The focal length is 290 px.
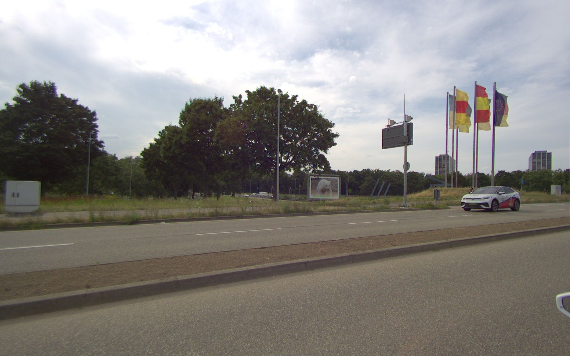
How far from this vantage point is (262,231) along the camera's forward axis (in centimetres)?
880

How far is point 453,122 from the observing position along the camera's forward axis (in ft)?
189

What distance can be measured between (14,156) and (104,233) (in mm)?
33388

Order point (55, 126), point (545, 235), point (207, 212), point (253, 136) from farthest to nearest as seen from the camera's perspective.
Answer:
point (55, 126), point (253, 136), point (207, 212), point (545, 235)

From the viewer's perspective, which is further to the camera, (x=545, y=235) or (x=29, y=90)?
(x=29, y=90)

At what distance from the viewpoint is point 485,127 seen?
57609 millimetres

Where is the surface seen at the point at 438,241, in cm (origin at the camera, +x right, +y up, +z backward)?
(343, -135, -664)

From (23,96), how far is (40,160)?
7525 millimetres

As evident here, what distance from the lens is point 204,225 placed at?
1029cm

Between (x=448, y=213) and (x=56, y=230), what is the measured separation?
639 inches

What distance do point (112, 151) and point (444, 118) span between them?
76.4m

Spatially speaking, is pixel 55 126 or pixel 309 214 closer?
pixel 309 214

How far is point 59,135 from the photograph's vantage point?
34509mm

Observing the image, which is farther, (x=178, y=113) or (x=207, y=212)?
(x=178, y=113)

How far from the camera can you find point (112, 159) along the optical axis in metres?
72.1

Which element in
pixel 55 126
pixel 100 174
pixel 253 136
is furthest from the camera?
pixel 100 174

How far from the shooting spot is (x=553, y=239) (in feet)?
24.9

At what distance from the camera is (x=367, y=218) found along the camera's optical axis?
1266 cm

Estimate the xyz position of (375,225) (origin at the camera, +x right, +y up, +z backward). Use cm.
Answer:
(313, -153, -1034)

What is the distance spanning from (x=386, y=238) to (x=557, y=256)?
3.34 metres

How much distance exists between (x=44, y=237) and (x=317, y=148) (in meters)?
26.8

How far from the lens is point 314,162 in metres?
32.1

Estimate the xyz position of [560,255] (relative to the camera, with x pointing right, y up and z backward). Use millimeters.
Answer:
(5635, -1488, -6023)
